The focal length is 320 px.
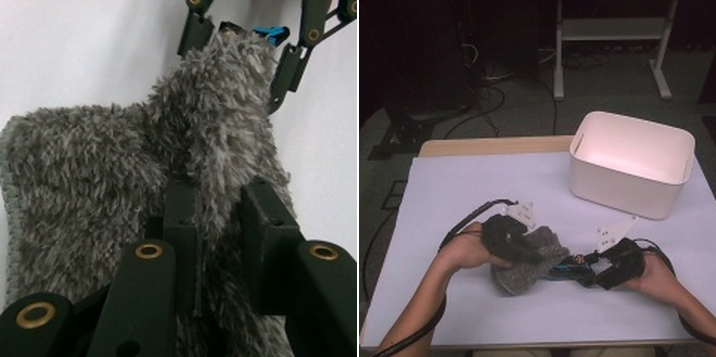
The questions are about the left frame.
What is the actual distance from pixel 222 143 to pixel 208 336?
0.055 m

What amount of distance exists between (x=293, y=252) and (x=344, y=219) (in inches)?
5.58

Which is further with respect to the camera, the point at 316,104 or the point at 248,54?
the point at 316,104

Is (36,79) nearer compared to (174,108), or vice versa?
(174,108)

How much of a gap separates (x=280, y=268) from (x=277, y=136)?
14.6 centimetres

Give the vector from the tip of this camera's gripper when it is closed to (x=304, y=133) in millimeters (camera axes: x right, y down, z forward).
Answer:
(69, -36, 97)

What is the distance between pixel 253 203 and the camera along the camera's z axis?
3.24 inches

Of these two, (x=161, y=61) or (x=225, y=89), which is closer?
(x=225, y=89)

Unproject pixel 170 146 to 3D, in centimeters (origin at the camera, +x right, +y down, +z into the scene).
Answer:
(-0.3, -1.1, 11.0)

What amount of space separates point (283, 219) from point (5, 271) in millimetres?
145

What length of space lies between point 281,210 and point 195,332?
0.042 m

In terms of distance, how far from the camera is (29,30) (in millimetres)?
211

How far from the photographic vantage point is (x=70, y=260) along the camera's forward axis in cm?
10.9

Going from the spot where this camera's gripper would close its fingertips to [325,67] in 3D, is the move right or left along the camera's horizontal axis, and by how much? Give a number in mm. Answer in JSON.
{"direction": "right", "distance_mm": 93}

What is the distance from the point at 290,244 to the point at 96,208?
0.067 meters

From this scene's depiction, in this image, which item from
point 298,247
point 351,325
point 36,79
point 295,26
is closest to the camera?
point 351,325

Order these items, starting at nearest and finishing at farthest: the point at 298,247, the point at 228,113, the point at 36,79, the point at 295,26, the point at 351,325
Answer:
the point at 351,325 < the point at 298,247 < the point at 228,113 < the point at 36,79 < the point at 295,26

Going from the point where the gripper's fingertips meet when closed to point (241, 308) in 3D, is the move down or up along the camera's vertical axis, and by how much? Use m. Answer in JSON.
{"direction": "down", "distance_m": 0.028}

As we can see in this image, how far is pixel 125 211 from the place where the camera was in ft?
0.353

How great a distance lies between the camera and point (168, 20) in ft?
0.748

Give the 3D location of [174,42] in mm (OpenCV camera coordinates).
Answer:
(-2, -94, 222)

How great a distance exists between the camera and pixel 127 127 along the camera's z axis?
12.4cm

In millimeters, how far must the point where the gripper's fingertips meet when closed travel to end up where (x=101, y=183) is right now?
40

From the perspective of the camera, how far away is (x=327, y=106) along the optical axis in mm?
219

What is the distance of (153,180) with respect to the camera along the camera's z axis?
0.353ft

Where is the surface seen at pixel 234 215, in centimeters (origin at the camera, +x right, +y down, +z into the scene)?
(1.6, 1.0, 9.1)

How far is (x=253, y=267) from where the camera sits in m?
0.079
